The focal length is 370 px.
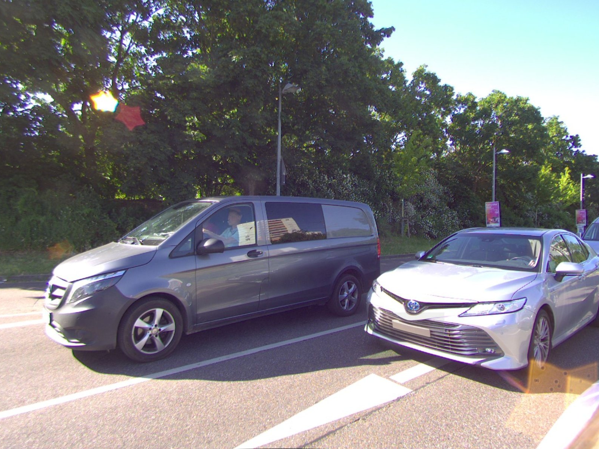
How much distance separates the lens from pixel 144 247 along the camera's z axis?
4069 mm

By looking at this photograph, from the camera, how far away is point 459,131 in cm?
2859

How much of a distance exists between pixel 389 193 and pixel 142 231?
21.2 meters

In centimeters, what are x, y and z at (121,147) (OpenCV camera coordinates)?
(-564, -235, 1154)

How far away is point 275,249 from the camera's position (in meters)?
5.02

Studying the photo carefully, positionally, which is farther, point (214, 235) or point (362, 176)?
point (362, 176)

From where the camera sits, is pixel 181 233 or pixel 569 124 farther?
pixel 569 124

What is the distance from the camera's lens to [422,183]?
27.1 meters

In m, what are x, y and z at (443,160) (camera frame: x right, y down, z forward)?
(11.54, -4.95, 30.36)

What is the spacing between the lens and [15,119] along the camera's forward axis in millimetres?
13104

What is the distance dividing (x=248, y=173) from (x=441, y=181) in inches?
835

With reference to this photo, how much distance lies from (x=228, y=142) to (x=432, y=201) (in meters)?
17.8

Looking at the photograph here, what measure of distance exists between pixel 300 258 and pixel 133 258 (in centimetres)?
229

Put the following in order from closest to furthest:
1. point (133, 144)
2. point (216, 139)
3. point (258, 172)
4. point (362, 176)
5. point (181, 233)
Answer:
point (181, 233) → point (133, 144) → point (216, 139) → point (258, 172) → point (362, 176)

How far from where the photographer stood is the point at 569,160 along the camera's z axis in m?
50.6

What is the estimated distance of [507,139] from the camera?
2928cm

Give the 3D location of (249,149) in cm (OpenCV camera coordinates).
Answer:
(-192, -278, 1426)

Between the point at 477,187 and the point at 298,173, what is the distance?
18.6 metres

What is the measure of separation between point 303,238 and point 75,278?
9.29ft

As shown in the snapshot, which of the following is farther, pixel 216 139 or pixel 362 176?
pixel 362 176

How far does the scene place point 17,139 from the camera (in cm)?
1381

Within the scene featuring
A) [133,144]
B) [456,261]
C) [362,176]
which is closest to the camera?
[456,261]

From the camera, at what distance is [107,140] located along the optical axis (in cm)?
1152
